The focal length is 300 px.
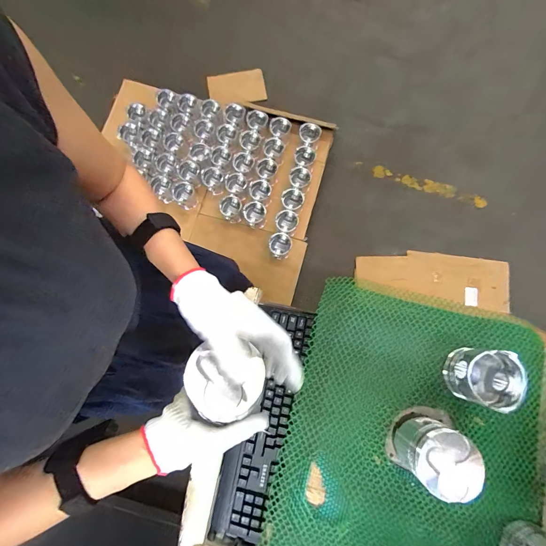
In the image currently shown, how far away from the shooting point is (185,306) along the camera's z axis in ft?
1.100

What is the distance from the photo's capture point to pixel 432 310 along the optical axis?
0.576 m

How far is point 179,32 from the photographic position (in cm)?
151.0

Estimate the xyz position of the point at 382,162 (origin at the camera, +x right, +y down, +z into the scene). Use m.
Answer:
(0.603, -0.610, 1.654)

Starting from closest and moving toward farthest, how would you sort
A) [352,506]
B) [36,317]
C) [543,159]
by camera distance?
[36,317]
[352,506]
[543,159]

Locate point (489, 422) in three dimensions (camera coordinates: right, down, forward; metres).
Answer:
(0.382, 0.263, 0.529)

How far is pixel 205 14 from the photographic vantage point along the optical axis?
1479mm

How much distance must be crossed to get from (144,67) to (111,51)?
15.8cm

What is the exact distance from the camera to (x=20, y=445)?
21.5 cm

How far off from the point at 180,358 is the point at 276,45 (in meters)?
1.632

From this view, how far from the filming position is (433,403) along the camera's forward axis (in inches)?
20.97

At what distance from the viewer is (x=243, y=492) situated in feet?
1.926

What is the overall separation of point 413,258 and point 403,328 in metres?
0.917

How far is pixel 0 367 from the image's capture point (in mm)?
194

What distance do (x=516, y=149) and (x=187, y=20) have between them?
172.9cm

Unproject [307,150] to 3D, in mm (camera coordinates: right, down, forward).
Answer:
(147, -529, 1297)

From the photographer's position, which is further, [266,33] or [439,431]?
[266,33]

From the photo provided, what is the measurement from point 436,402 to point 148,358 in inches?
19.54

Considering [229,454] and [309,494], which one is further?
[229,454]

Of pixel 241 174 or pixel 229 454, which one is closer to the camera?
pixel 229 454

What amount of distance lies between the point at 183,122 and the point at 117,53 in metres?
0.589

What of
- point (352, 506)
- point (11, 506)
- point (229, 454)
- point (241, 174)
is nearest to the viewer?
point (11, 506)

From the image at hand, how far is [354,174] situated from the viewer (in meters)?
1.485
